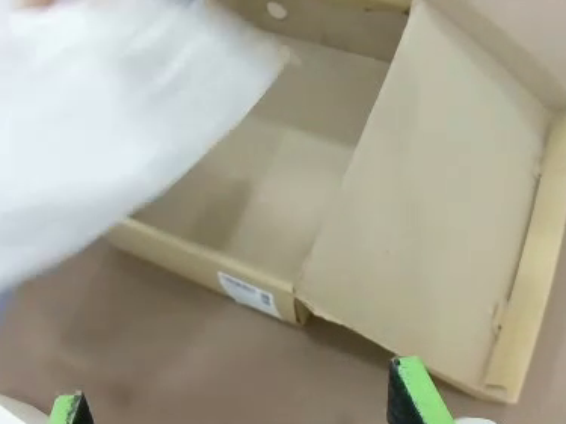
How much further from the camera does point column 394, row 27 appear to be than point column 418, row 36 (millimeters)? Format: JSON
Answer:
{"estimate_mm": 77}
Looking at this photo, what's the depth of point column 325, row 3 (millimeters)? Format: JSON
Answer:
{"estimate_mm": 575}
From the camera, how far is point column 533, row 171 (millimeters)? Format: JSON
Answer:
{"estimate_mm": 551}
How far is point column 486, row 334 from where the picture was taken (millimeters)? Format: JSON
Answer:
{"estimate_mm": 483}
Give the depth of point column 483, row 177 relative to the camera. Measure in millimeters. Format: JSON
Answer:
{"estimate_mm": 493}
